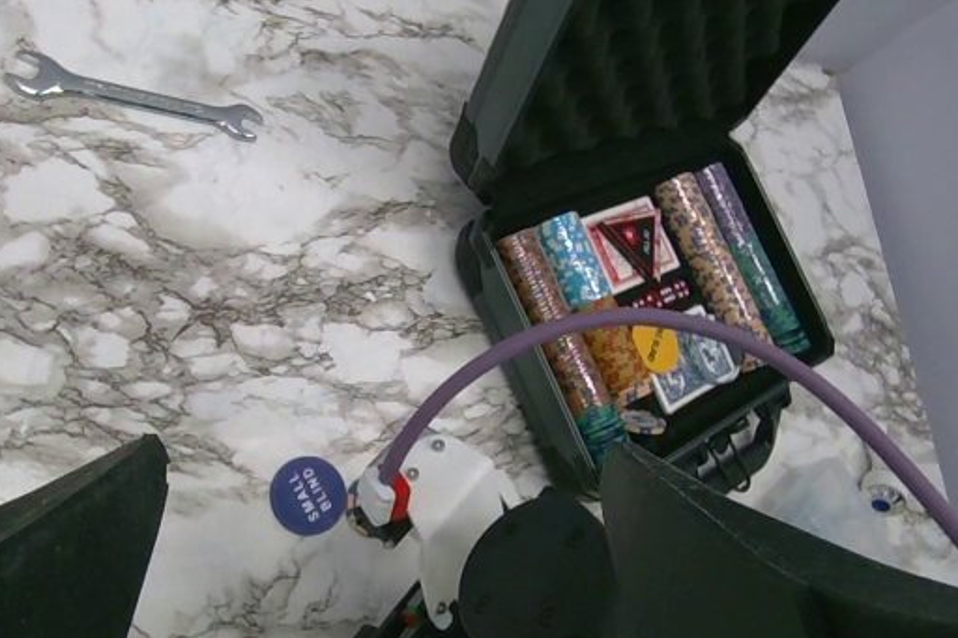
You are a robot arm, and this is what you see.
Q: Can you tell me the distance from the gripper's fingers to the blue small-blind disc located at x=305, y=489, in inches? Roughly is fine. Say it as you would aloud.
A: Twelve inches.
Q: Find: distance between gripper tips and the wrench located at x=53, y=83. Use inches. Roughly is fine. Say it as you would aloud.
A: Sixteen inches.
